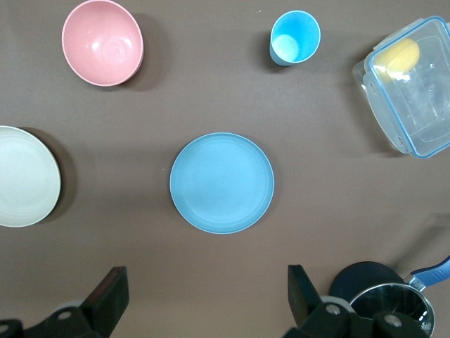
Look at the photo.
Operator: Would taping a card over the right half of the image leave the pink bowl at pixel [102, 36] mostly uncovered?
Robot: yes
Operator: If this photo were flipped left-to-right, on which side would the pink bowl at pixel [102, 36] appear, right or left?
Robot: right
